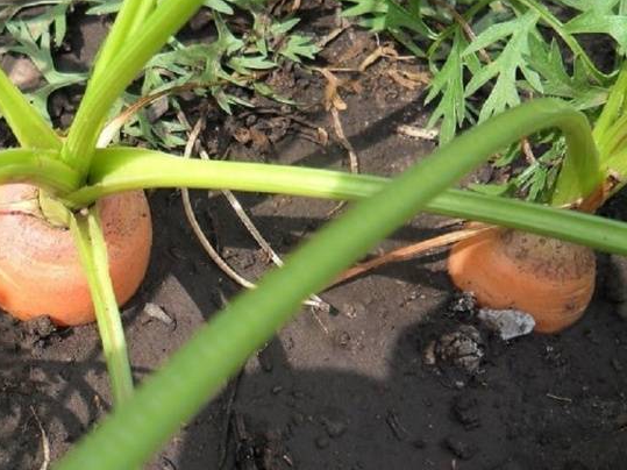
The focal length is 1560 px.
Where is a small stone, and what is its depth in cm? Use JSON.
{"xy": [507, 322], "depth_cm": 41.0}
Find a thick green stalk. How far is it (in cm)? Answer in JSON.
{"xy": [104, 301], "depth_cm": 35.5}
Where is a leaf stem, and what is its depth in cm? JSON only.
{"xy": [333, 185], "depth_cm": 33.3}
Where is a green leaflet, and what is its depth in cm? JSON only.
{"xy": [449, 92], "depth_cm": 41.2}
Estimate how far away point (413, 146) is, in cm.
44.0
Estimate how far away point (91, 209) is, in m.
0.368
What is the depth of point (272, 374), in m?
0.405
